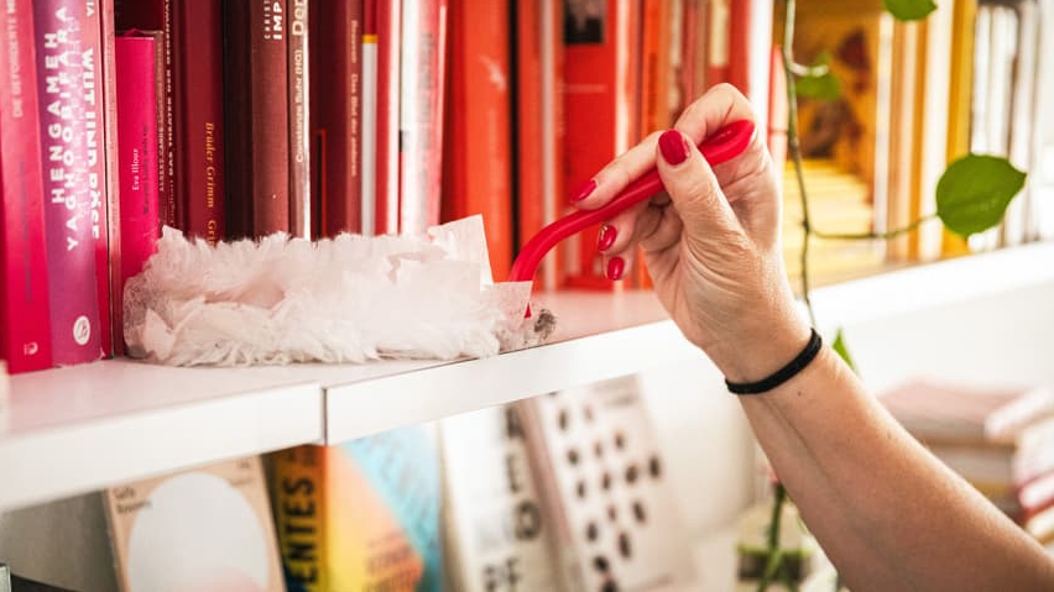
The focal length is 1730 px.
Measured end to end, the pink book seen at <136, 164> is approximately 6 inches.
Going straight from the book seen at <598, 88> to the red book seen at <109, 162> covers 14 inches.
